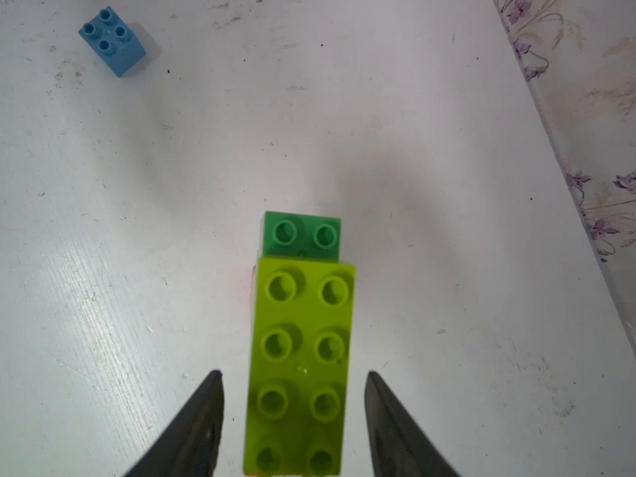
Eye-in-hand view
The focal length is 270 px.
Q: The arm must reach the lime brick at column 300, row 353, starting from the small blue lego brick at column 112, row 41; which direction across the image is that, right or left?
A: Right
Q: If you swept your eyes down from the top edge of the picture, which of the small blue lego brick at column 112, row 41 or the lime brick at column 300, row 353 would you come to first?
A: The small blue lego brick
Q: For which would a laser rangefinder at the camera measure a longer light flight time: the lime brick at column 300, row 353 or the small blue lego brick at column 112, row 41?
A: The small blue lego brick
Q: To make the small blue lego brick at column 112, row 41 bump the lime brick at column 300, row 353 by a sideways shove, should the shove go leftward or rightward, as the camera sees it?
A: Rightward
